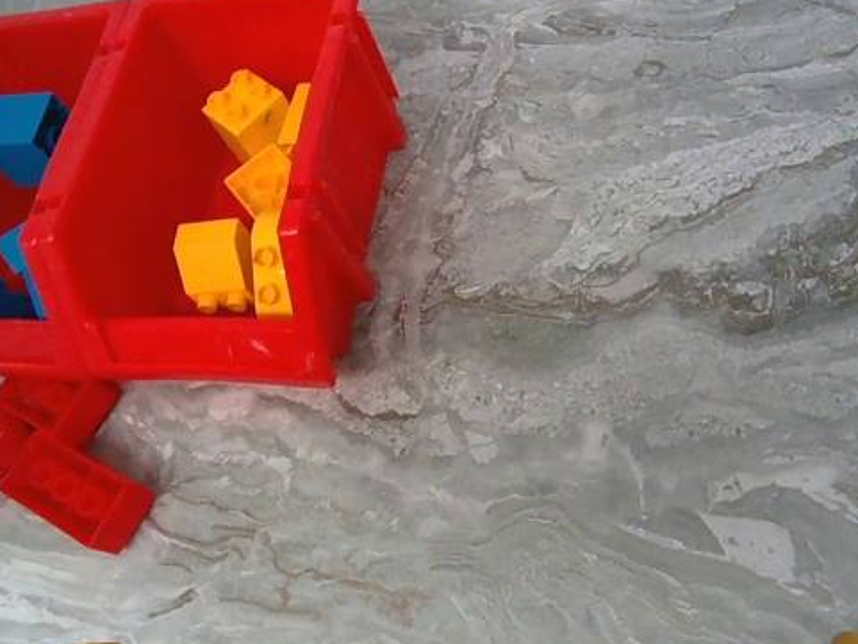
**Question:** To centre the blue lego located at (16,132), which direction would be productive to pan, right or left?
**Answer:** left

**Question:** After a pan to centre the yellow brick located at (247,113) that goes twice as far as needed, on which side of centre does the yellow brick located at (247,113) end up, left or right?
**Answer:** right

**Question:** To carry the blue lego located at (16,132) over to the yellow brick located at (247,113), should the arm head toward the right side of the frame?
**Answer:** yes

